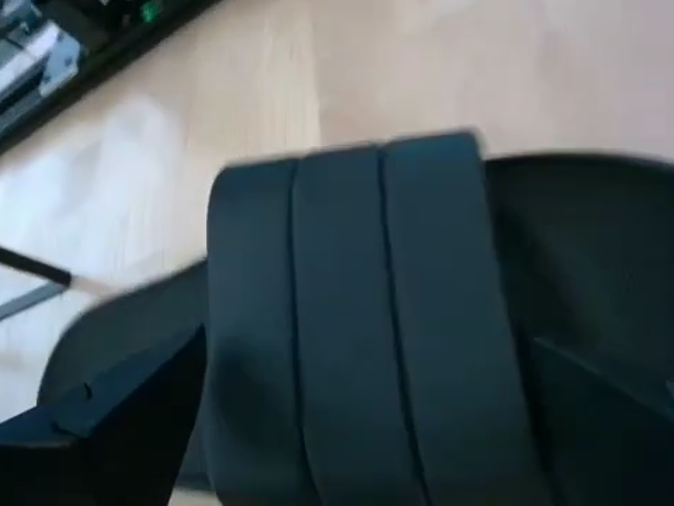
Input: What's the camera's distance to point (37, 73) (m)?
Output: About 0.421m.
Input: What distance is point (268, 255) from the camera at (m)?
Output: About 0.105m.
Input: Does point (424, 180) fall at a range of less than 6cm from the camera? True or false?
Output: False.
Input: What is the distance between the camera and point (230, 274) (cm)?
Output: About 10.6cm.
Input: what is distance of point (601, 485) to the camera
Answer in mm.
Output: About 76mm.
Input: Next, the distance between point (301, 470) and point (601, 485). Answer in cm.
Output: About 5.4cm.
